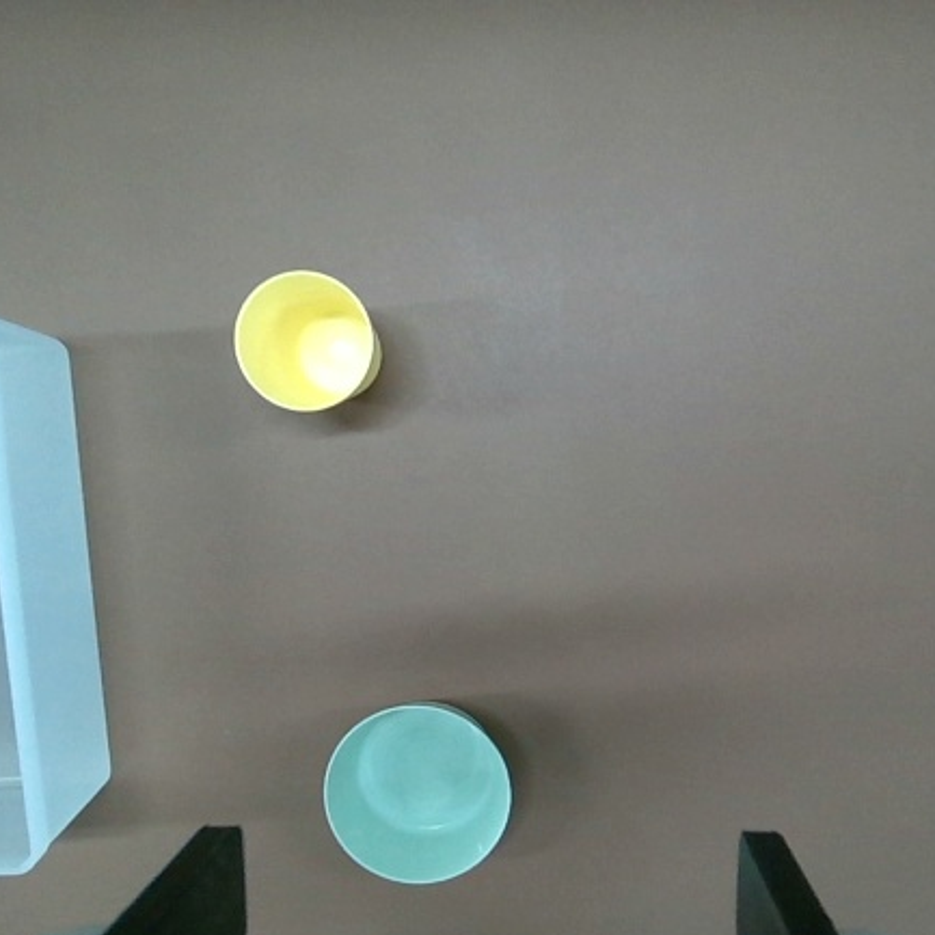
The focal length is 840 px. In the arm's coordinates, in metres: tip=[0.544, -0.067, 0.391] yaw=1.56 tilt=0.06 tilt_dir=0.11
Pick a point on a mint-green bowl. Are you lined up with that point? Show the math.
Mint-green bowl: pixel (419, 797)
Spot straight below the gripper: (529, 536)
Gap right in the image ~ -0.080 m
Gap up in the image ~ -0.182 m
Image right, in the arm's axes = (cos(yaw), sin(yaw)) = (cos(1.56), sin(1.56)) = (0.011, 1.000)
Image up, in the arm's axes = (-sin(yaw), cos(yaw)) = (-1.000, 0.011)
Move = gap right * image right + gap up * image up = -0.080 * (0.011, 1.000) + (-0.182) * (-1.000, 0.011) = (0.181, -0.082) m
Target = tip + move = (0.544, -0.067) + (0.181, -0.082) = (0.725, -0.149) m
Distance to move = sqrt(0.181**2 + (-0.082)**2) = 0.199 m
Lined up (within 0.02 m)? 0.199 >= 0.02, so no
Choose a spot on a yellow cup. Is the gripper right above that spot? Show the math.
Yellow cup: pixel (309, 355)
Spot straight below the gripper: (529, 536)
Gap right in the image ~ -0.139 m
Gap up in the image ~ 0.121 m
Image right, in the arm's axes = (cos(yaw), sin(yaw)) = (cos(1.56), sin(1.56)) = (0.011, 1.000)
Image up, in the arm's axes = (-sin(yaw), cos(yaw)) = (-1.000, 0.011)
Move = gap right * image right + gap up * image up = -0.139 * (0.011, 1.000) + 0.121 * (-1.000, 0.011) = (-0.123, -0.138) m
Target = tip + move = (0.544, -0.067) + (-0.123, -0.138) = (0.421, -0.205) m
Distance to move = sqrt((-0.123)**2 + (-0.138)**2) = 0.185 m
Lined up (within 0.02 m)? 0.185 >= 0.02, so no
